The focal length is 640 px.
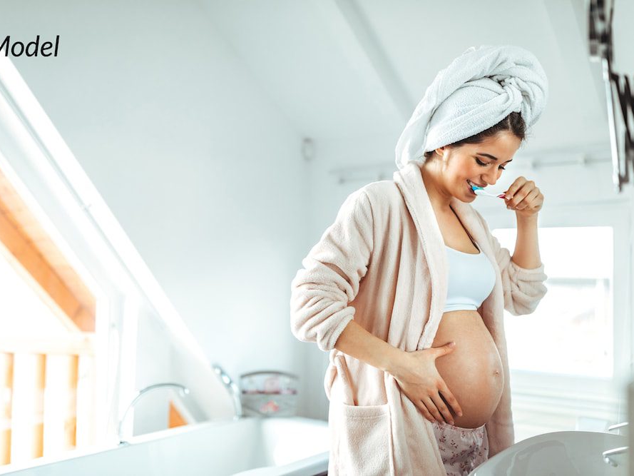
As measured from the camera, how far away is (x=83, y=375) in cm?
240

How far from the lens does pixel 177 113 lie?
245 centimetres

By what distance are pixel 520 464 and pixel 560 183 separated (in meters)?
1.57

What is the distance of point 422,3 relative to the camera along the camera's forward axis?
88.5 inches

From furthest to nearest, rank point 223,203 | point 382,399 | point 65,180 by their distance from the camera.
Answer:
point 223,203, point 65,180, point 382,399

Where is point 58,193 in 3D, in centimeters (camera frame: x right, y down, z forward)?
(-91, -16, 222)

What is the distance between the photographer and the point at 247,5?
247cm

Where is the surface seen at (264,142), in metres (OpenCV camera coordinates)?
(-0.24, -0.43, 2.87)

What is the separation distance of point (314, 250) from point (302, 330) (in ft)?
0.52

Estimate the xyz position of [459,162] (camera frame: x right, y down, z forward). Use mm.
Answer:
(284, -151, 1276)

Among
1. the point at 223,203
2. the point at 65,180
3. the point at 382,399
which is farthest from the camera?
the point at 223,203

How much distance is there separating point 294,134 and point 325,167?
22 centimetres

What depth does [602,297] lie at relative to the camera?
7.75 ft

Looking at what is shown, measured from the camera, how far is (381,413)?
1.21m

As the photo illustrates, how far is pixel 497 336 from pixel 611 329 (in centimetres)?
117

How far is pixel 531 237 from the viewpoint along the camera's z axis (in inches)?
57.9

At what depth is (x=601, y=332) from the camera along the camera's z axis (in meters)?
2.37

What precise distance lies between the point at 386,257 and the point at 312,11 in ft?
4.73

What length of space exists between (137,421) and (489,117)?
193 cm

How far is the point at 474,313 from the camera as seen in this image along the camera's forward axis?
1.34 meters

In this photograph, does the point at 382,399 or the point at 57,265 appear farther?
the point at 57,265

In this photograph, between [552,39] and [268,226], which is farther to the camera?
[268,226]
